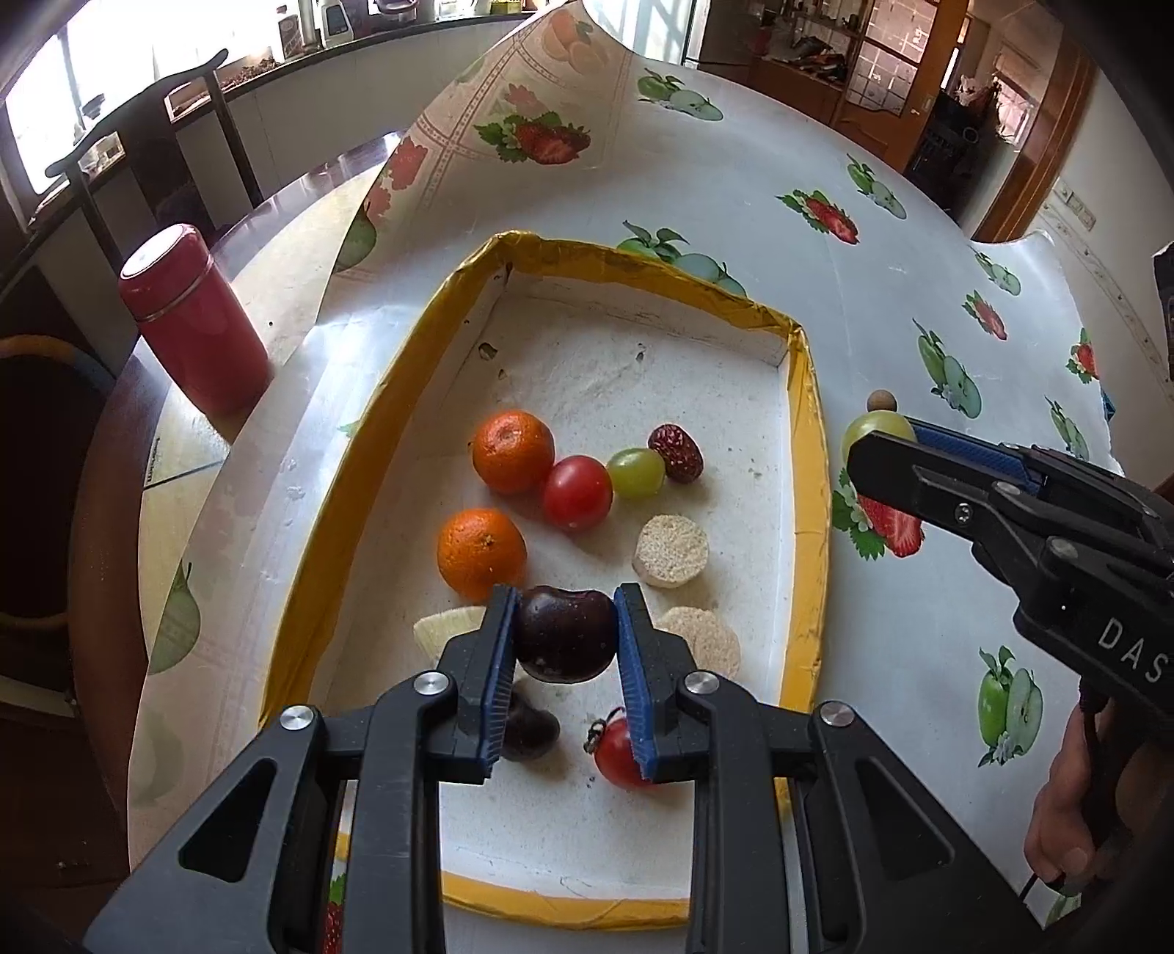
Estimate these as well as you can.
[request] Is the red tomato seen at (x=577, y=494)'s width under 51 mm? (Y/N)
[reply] Y
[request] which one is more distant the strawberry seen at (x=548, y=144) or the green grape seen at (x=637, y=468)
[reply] strawberry
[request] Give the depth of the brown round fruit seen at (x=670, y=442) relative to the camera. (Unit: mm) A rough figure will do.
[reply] 206
